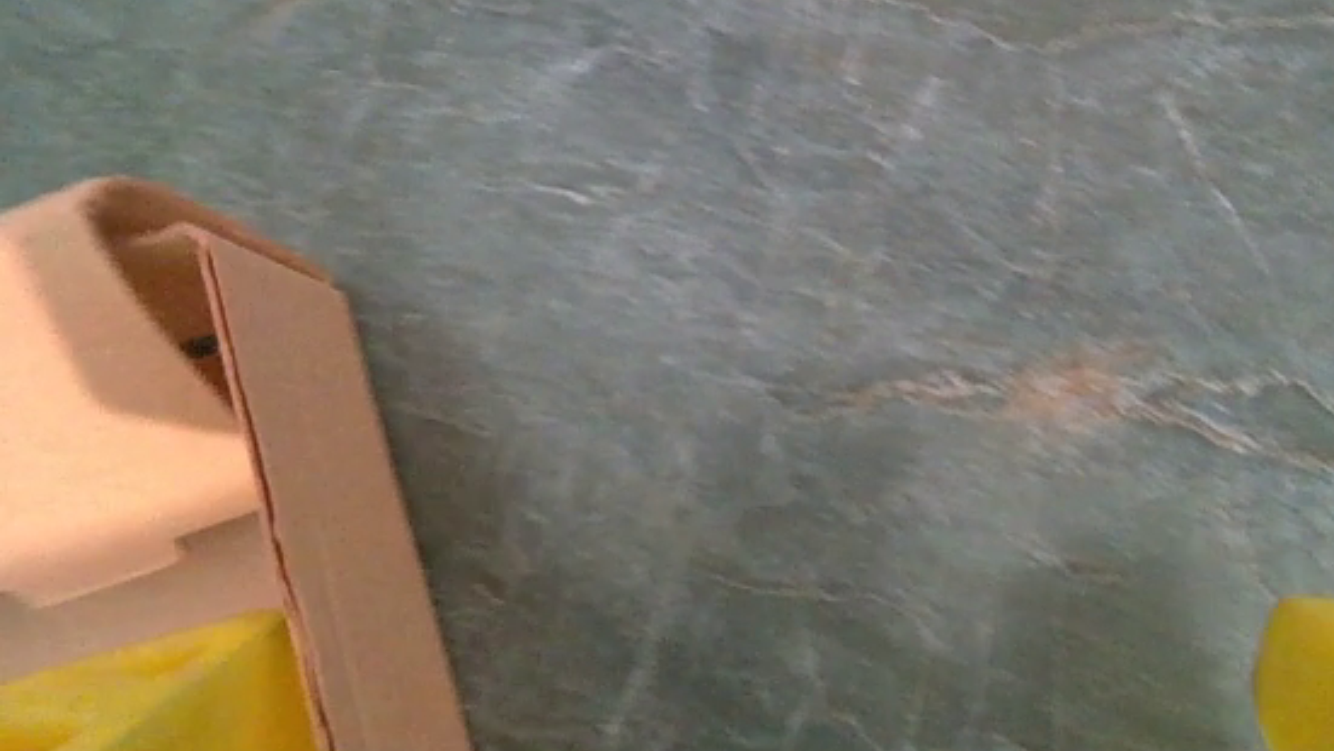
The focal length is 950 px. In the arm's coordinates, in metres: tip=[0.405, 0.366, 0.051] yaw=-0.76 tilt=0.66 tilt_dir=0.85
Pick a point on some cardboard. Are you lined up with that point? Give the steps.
Cardboard: pixel (197, 468)
Going straight down, the gripper lands at: (794, 609)
Error right in the picture ~ -0.064 m
Error up in the picture ~ 0.018 m
Picture right, in the arm's axes = (cos(yaw), sin(yaw)) = (cos(-0.76), sin(-0.76)) = (0.725, -0.689)
Picture up, in the arm's axes = (-sin(yaw), cos(yaw)) = (0.689, 0.725)
Move = error right * picture right + error up * picture up = -0.064 * (0.725, -0.689) + 0.018 * (0.689, 0.725) = (-0.034, 0.057) m
New position = tip + move = (0.405, 0.366) + (-0.034, 0.057) = (0.371, 0.423) m
Length of the move = sqrt((-0.034)**2 + 0.057**2) = 0.066 m
Lined up (within 0.02 m)? 0.066 >= 0.02, so no
